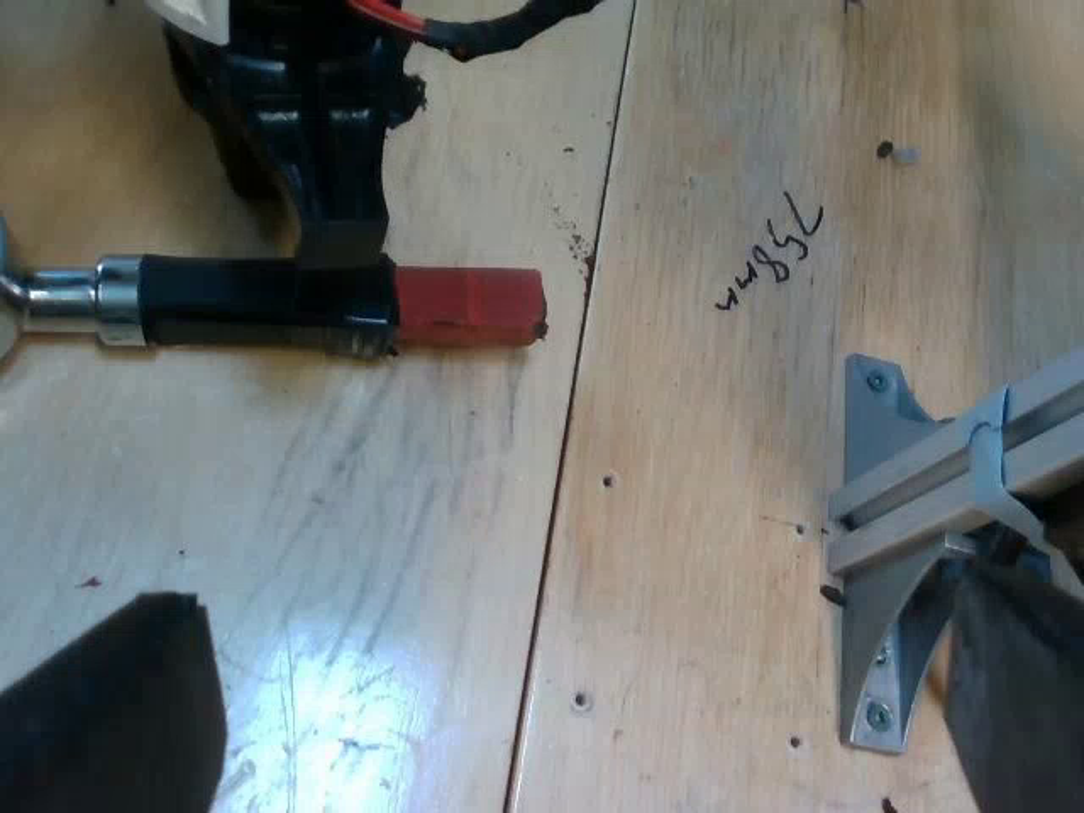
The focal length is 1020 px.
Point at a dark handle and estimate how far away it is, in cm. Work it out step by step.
Position in the image: (193, 300)
Edge pixels: (141, 305), (395, 307)
Size in pixels = √((395 - 141)² + (307 - 305)²) = 254 px
True size ≈ 7.1 cm
Depth = focal length × true size / size in pixels = 1020 × 7.1 / 254 = 28.5 cm
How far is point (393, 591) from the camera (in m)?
0.303
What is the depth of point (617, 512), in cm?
33.3
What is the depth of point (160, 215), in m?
0.325
